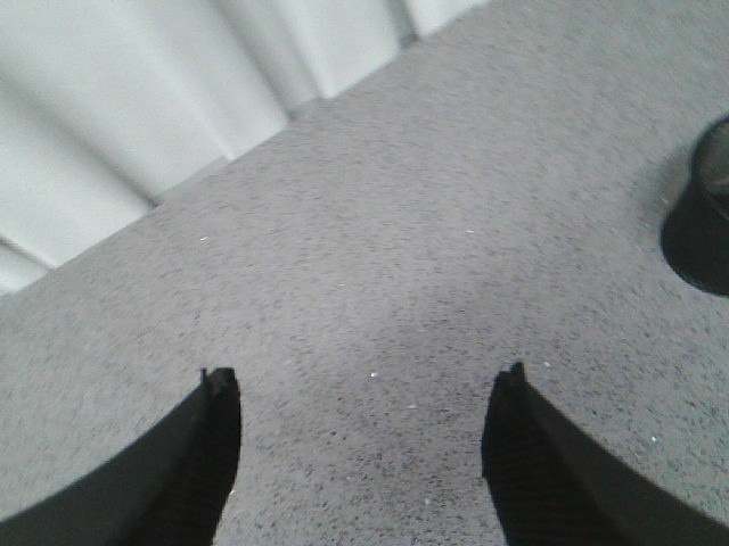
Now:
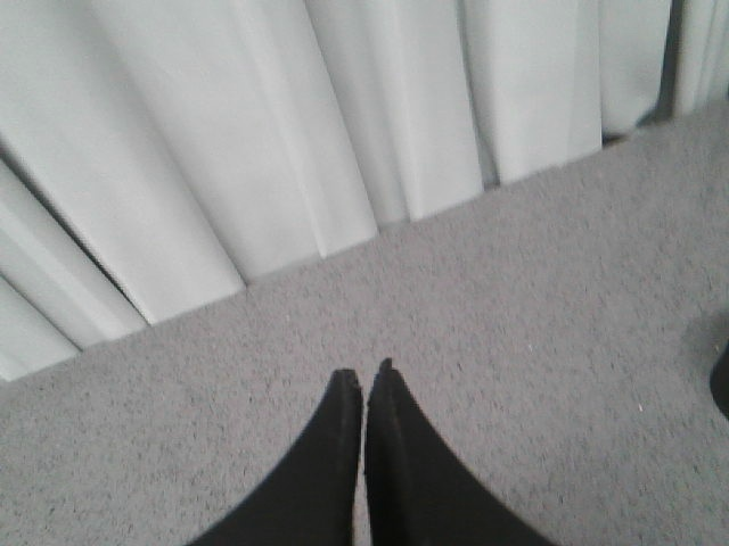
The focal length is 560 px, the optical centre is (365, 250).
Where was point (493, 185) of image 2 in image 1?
[411, 41]
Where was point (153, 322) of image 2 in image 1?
[55, 267]
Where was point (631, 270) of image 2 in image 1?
[570, 123]
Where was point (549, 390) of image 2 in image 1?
[492, 275]
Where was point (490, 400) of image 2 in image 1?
[433, 296]
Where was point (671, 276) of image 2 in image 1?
[613, 124]
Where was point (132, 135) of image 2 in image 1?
out of view
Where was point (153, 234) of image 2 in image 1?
[14, 177]
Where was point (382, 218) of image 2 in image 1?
[291, 102]
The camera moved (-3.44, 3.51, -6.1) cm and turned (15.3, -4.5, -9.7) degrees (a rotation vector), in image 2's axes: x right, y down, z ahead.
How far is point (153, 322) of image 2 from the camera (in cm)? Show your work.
Same point in image 1: (55, 267)
Lens distortion: small
Without the rotation = (55, 267) rotated by (-15.3, 4.5, 9.7) degrees = (90, 367)
Parallax in x = 90 − 153 = -63 px
Pixels from centre = 90 − 365 = -275 px
Depth = (focal length × move right − pixels from centre × move ahead) ÷ parallax = (560 × (-3.44) − (-275) × (-6.1)) ÷ (-63) = (-1926.4 − 1677.5) ÷ (-63) = -3603.9 ÷ (-63) = 57.2 cm
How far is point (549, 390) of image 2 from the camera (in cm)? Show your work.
Same point in image 1: (492, 275)
Lens distortion: small
Without the rotation = (492, 275) rotated by (-15.3, 4.5, 9.7) degrees = (528, 459)
Parallax in y = 459 − 390 = 69 px
Pixels from centre = 459 − 250 = 209 px
Depth = (focal length × move down − pixels from centre × move ahead) ÷ parallax = (560 × 3.51 − 209 × (-6.1)) ÷ 69 = (1965.6 − (-1274.9)) ÷ 69 = 3240.5 ÷ 69 = 47.0 cm
